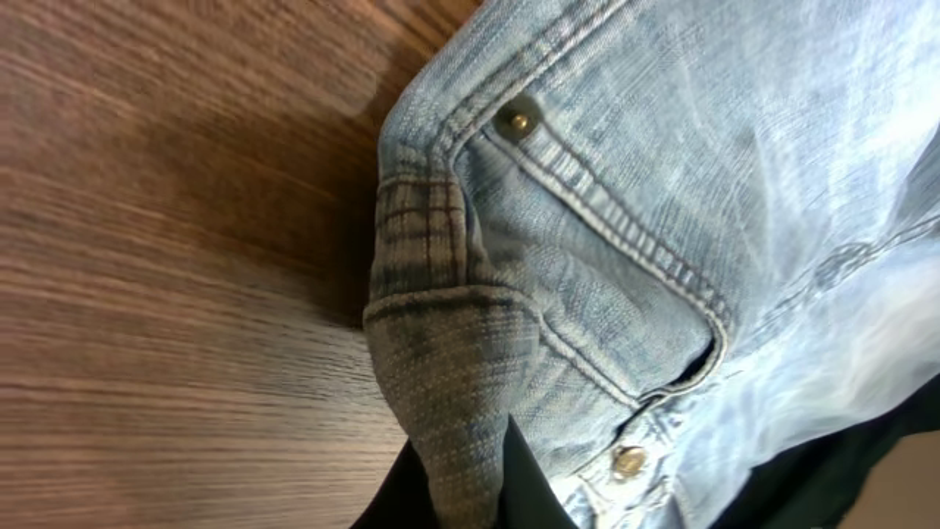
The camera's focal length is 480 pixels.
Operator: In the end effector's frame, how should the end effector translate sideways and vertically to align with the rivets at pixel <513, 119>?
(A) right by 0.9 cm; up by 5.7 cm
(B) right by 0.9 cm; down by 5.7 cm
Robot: A
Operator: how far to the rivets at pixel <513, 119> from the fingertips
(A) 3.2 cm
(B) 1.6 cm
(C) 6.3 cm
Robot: C
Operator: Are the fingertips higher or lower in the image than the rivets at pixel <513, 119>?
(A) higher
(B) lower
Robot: B
